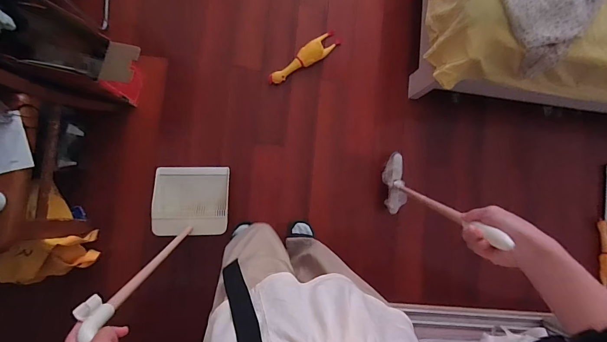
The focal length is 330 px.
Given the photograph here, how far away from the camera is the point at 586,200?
4.827 feet

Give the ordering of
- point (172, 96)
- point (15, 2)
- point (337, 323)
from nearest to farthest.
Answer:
point (337, 323) → point (15, 2) → point (172, 96)

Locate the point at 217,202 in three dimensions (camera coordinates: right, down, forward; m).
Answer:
(-0.300, 0.108, 1.149)

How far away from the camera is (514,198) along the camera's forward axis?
1.422 metres

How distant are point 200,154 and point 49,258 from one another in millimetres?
580

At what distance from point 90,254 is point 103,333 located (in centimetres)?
82.7

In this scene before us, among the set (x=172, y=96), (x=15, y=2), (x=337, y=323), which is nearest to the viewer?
(x=337, y=323)

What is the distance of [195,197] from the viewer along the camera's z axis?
1.148m

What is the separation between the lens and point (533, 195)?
141.5cm

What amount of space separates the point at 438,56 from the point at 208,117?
880 mm

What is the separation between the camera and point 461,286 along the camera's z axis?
139.0cm

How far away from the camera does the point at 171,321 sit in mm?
1260

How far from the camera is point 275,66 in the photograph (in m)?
1.350

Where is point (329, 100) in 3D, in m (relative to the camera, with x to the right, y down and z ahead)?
(0.109, -0.296, 1.377)

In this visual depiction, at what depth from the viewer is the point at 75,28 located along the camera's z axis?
111.3 centimetres

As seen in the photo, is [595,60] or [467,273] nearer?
[595,60]

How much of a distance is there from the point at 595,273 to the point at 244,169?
160.9cm

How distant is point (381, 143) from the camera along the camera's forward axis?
1377 mm

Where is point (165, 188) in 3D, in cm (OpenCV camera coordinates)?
(-47.5, 5.9, 113.7)

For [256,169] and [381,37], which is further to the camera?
[381,37]

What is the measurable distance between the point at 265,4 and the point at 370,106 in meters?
0.607

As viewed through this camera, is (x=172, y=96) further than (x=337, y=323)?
Yes

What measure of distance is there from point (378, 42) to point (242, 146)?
72.4 centimetres
